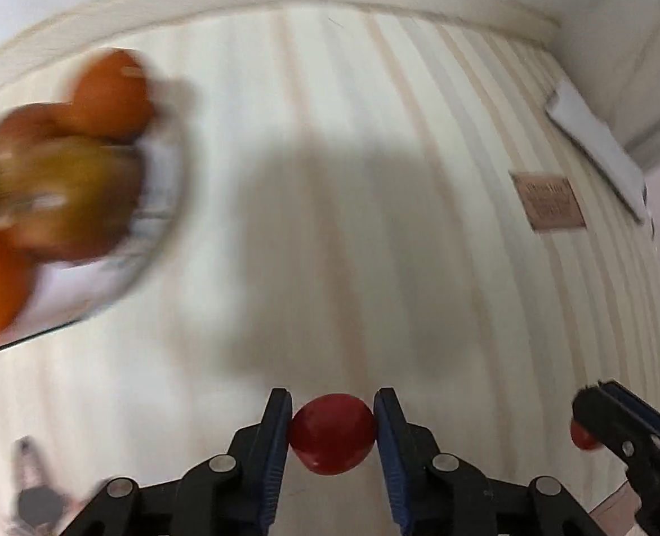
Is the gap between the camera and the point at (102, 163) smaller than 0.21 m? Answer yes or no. Yes
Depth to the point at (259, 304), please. 0.176 m
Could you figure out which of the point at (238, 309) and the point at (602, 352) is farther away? The point at (602, 352)
